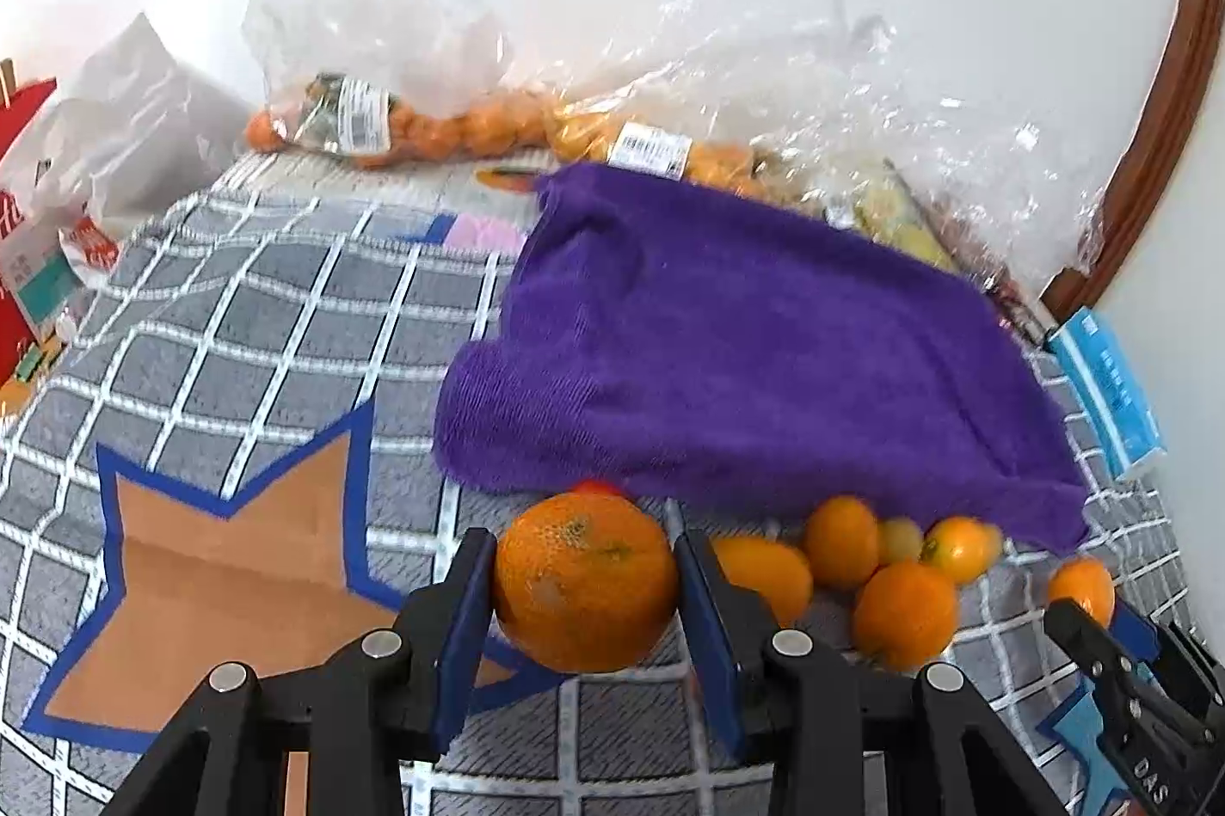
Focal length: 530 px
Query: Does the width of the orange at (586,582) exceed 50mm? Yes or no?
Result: no
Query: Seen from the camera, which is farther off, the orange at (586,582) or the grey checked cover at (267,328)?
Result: the grey checked cover
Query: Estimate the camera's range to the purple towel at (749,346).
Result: 268mm
